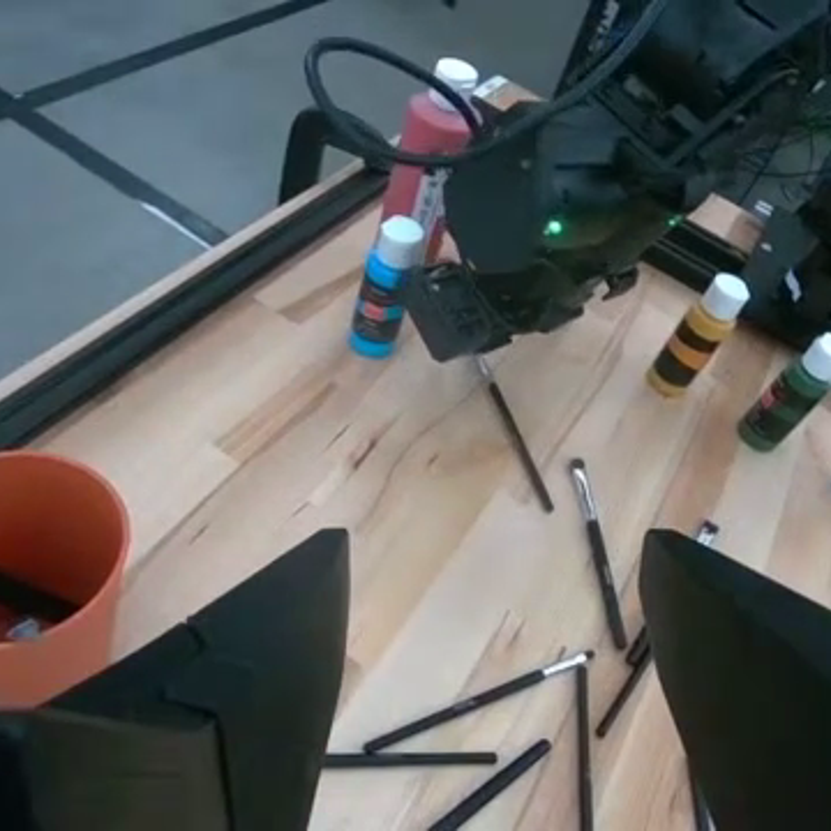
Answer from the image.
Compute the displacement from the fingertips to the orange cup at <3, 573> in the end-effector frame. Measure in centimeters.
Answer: 18.8 cm to the left, 10.4 cm down, 16.3 cm forward
